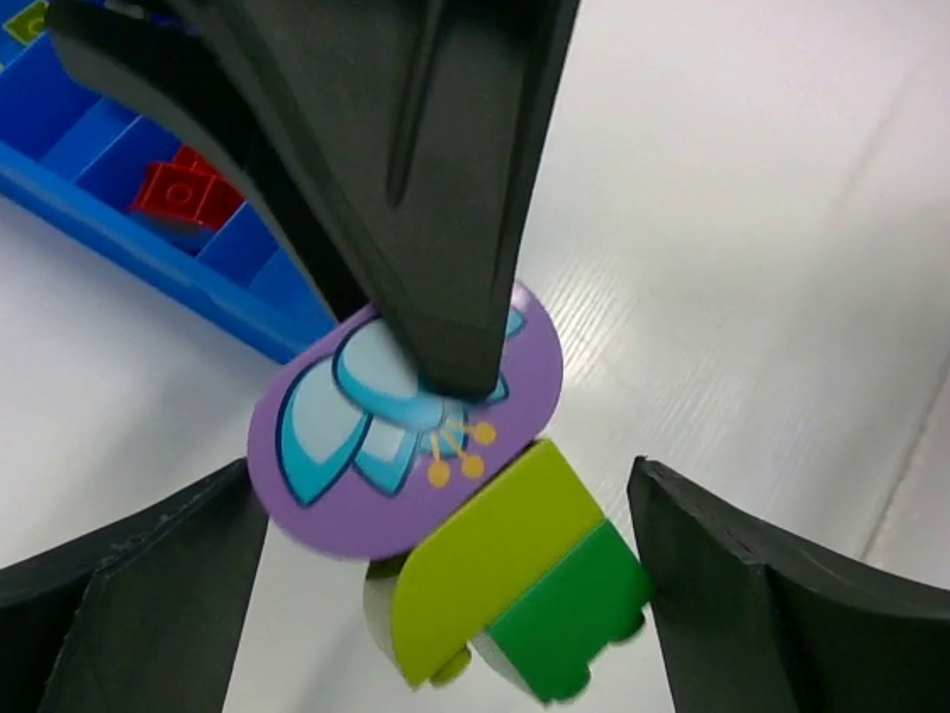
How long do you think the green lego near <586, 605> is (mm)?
31 mm
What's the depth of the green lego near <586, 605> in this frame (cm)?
11.9 cm
